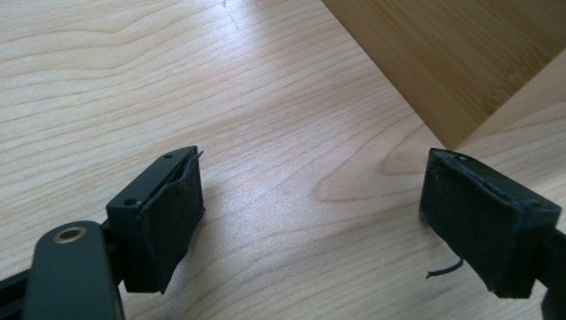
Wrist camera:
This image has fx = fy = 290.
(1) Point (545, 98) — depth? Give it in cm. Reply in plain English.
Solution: Close to 10.6 cm.
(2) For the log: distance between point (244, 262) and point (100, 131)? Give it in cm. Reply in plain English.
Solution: About 7.9 cm, straight-line.
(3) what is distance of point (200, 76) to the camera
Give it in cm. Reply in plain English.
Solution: About 13.0 cm.
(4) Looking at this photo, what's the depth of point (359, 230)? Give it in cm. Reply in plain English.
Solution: 10.0 cm from the camera.
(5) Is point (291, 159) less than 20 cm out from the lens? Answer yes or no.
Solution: yes
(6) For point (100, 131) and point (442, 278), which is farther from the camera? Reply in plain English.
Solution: It would be point (100, 131).
